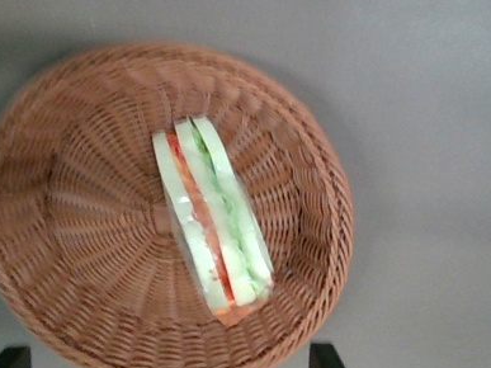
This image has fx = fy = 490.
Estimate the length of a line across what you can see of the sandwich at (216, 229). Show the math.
True size ≈ 14.6 cm
Edge pixels: (176, 123), (249, 314)
Size in the image = √((249 - 176)² + (314 - 123)²) = 204 px
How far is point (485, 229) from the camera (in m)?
0.423
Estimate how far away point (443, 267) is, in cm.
43.4
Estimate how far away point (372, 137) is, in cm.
40.7
